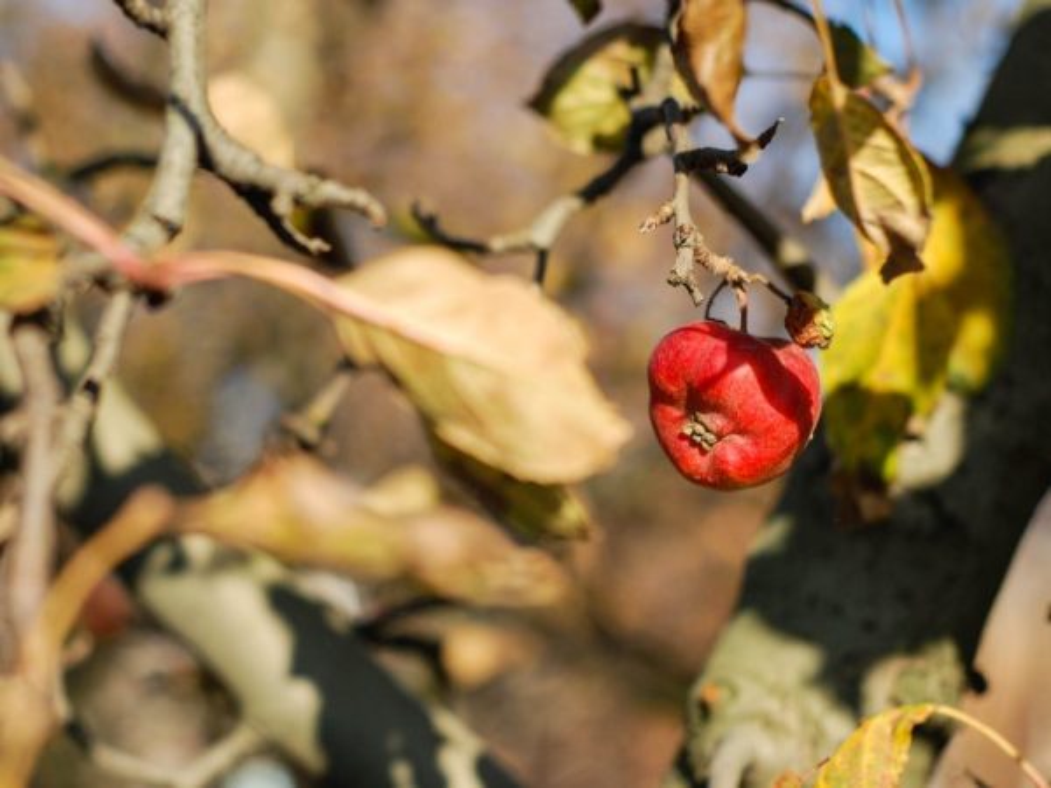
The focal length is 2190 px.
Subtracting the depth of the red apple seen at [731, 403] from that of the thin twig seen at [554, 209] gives 12 centimeters.
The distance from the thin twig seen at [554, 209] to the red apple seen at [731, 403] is 13 centimeters.
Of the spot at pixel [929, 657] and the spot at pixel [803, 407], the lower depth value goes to the spot at pixel [803, 407].
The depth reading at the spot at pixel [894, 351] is 55 centimeters.
